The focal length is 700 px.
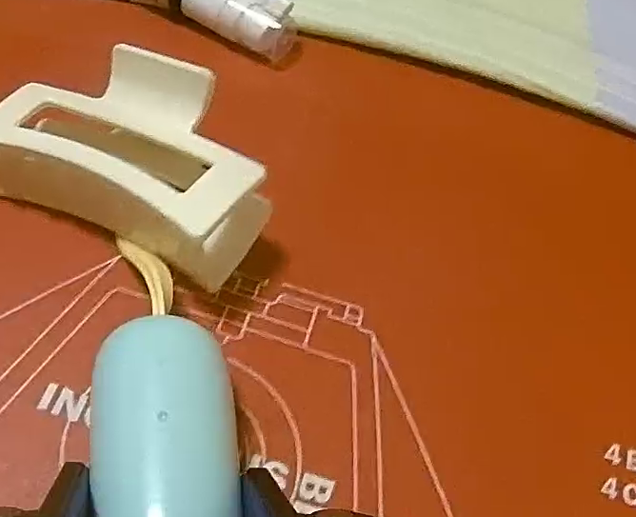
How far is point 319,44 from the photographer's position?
0.273 meters

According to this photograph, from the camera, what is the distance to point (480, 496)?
17.7cm

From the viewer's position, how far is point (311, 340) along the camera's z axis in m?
0.196

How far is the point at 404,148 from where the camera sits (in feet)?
0.807

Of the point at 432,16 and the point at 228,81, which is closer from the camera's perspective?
the point at 228,81

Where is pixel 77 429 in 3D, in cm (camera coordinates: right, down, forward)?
(-6.0, 4.3, 16.9)

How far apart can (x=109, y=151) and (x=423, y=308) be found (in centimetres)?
10.1

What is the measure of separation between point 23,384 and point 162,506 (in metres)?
0.077

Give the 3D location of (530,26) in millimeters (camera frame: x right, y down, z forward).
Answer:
(99, -104, 301)

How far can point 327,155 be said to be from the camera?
0.780ft

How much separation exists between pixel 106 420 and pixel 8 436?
0.181ft

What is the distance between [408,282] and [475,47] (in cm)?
12.3

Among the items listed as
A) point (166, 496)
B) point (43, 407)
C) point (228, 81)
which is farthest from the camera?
point (228, 81)

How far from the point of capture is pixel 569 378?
20.3cm

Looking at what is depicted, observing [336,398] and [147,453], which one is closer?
[147,453]

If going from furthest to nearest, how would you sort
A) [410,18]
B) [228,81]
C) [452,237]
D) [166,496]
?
[410,18]
[228,81]
[452,237]
[166,496]

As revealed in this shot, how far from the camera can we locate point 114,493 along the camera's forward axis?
11.8 centimetres

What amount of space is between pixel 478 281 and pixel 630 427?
66 millimetres

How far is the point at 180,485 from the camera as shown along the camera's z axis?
0.389ft

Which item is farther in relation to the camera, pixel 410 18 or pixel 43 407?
pixel 410 18

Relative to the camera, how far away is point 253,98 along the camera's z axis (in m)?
0.249

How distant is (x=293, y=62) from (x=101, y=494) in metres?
0.189

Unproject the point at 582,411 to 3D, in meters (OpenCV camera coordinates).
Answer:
(0.080, 0.043, 0.198)
